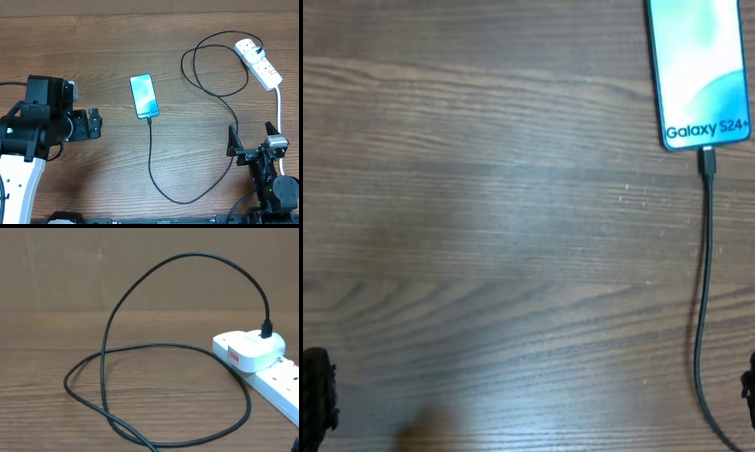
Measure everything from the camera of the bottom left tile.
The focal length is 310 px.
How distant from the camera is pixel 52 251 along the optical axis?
609mm

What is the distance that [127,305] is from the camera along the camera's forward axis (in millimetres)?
642

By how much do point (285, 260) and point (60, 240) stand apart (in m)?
0.43

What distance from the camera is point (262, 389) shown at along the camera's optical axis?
0.38 meters

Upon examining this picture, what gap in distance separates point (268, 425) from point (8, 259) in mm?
569

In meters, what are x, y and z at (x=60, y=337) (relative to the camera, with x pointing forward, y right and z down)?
(0.552, -0.157, -0.005)

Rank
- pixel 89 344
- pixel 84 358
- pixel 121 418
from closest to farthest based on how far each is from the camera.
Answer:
1. pixel 121 418
2. pixel 84 358
3. pixel 89 344

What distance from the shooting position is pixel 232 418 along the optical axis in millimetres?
356

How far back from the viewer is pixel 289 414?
34.4cm

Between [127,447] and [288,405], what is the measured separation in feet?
0.59

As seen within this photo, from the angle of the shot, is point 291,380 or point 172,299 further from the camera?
point 172,299

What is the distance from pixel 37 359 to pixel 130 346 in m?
0.15

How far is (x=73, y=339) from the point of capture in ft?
1.78

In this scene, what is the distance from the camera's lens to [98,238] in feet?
1.93

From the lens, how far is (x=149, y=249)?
1.919ft

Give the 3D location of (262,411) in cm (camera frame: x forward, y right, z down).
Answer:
(36.3, 13.0, 8.2)

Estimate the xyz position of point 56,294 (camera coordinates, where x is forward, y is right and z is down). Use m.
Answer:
(0.652, -0.197, -0.096)

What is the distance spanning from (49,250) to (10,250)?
0.08 metres

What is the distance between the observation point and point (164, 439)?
334 mm

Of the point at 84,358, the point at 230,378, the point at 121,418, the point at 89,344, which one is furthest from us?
the point at 89,344

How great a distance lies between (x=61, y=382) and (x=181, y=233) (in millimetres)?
339

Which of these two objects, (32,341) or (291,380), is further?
(32,341)
